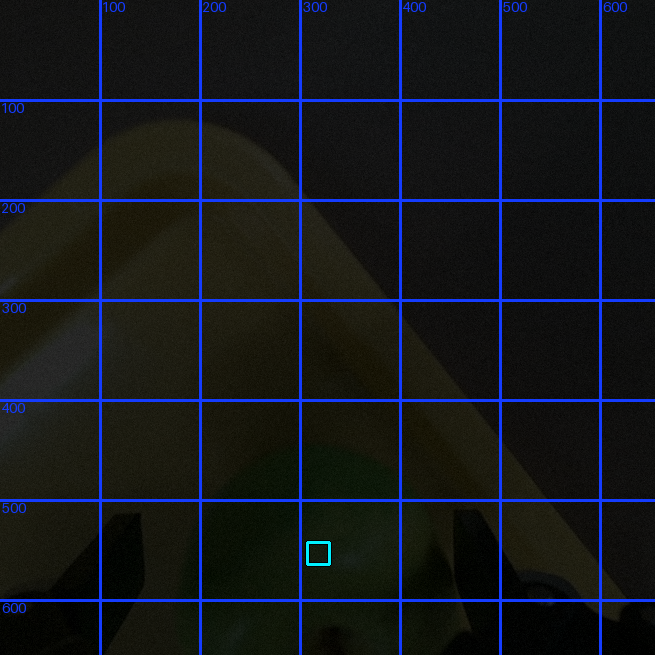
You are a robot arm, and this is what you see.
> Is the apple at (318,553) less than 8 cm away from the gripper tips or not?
yes
